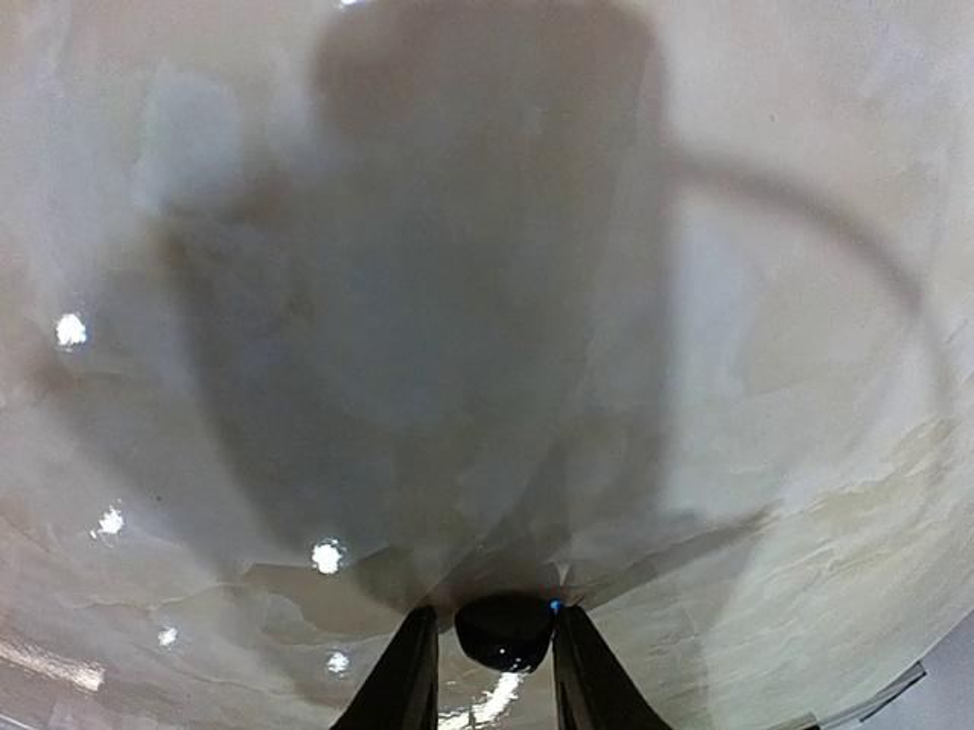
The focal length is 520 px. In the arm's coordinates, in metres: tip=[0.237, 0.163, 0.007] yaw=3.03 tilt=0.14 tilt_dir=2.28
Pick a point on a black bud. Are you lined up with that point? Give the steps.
Black bud: pixel (506, 633)
Going straight down, the gripper lands at: (495, 630)
Gap right in the image ~ 0.001 m
Gap up in the image ~ 0.006 m
Image right, in the arm's axes = (cos(yaw), sin(yaw)) = (cos(3.03), sin(3.03)) = (-0.994, 0.111)
Image up, in the arm's axes = (-sin(yaw), cos(yaw)) = (-0.111, -0.994)
Move = gap right * image right + gap up * image up = 0.001 * (-0.994, 0.111) + 0.006 * (-0.111, -0.994) = (-0.002, -0.006) m
Goal = tip + move = (0.237, 0.163) + (-0.002, -0.006) = (0.235, 0.157) m
Length of the move = sqrt((-0.002)**2 + (-0.006)**2) = 0.006 m
Lined up (within 0.02 m)? 0.006 < 0.02, so yes
